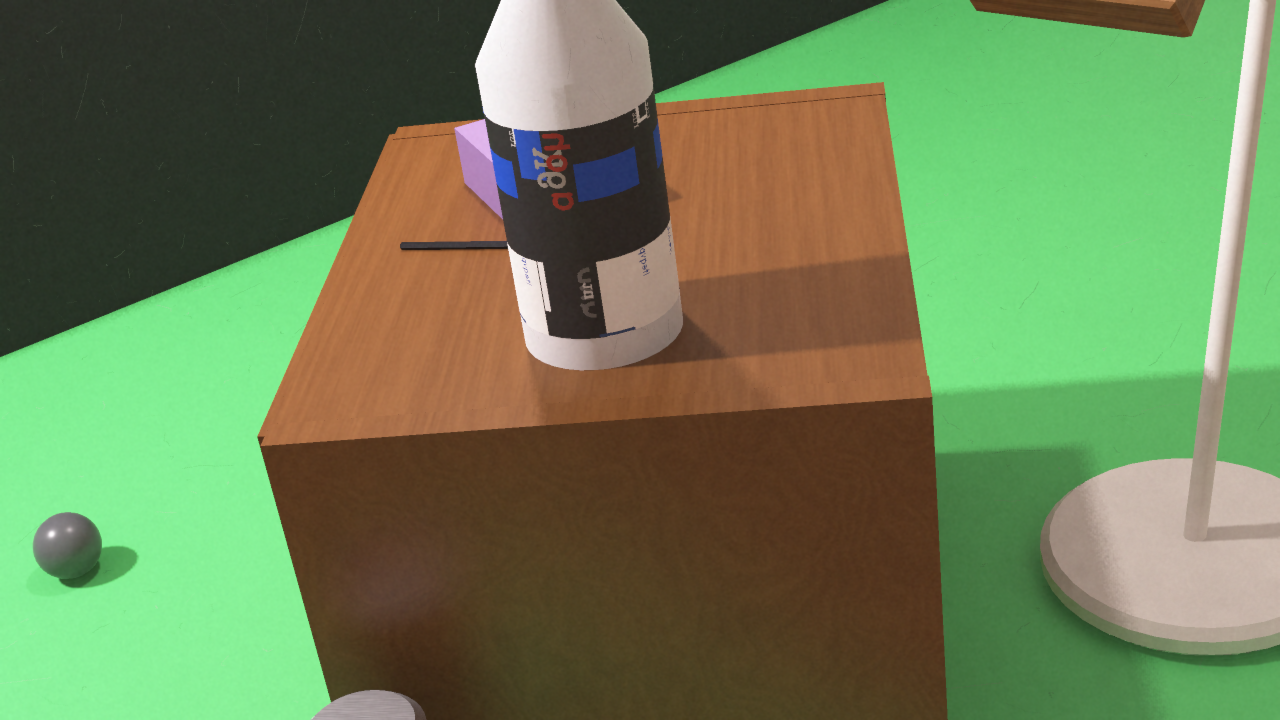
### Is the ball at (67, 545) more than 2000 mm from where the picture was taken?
no

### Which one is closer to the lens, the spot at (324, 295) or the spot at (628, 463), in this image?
the spot at (628, 463)

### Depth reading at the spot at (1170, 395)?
1096 mm

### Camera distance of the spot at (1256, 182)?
1323 mm

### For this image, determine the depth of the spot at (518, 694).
774 mm

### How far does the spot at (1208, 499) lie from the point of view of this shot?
934 mm

